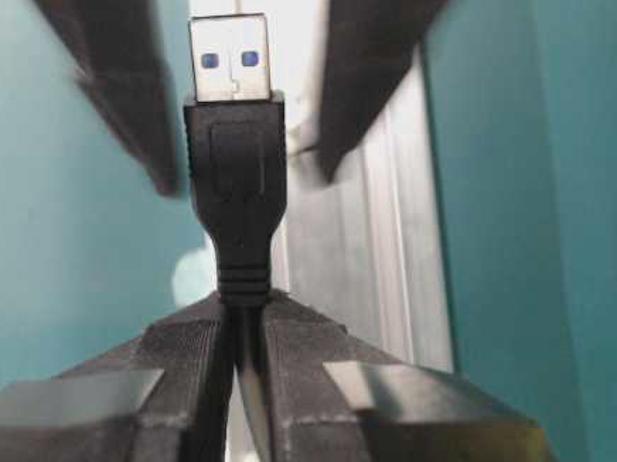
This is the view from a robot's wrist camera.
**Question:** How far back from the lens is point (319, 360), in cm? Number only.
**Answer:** 10.8

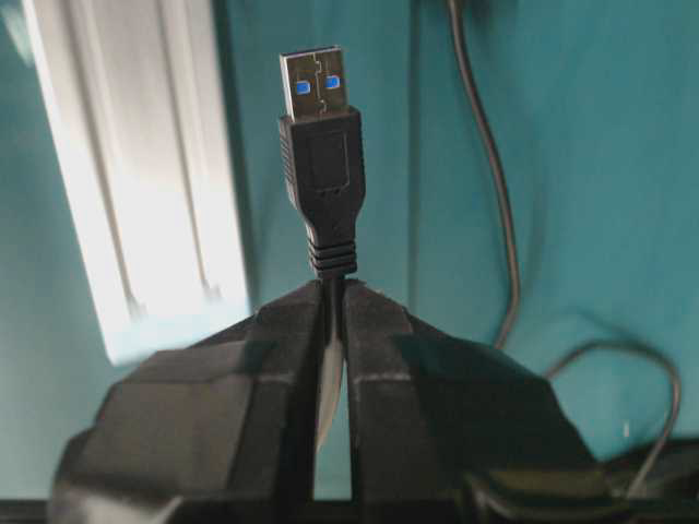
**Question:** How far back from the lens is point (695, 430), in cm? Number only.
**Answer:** 49.9

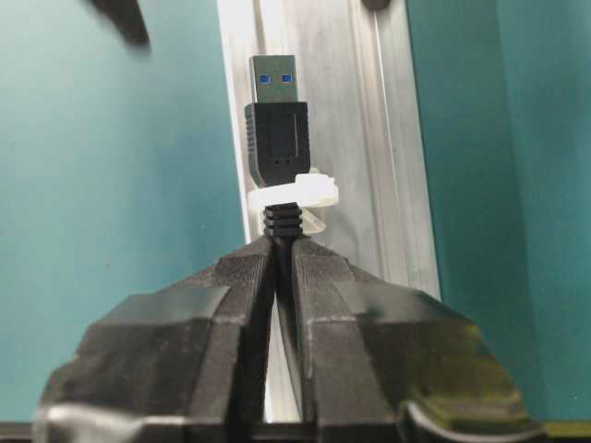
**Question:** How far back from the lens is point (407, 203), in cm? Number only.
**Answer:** 19.8

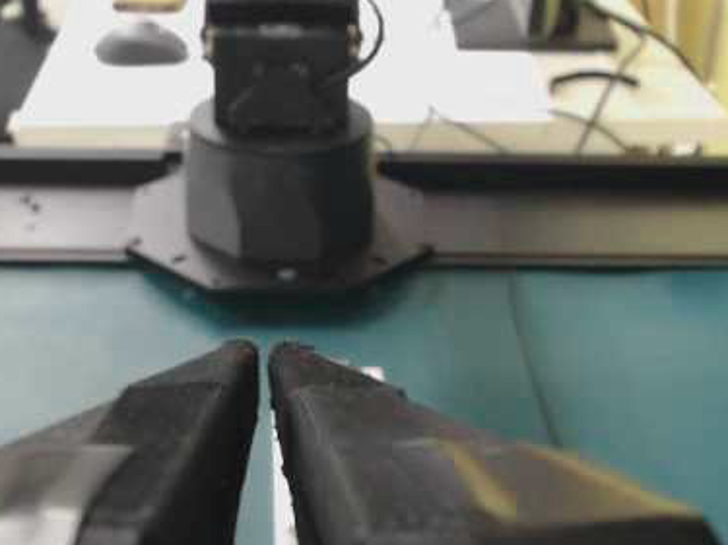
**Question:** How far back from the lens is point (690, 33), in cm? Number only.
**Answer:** 253.0

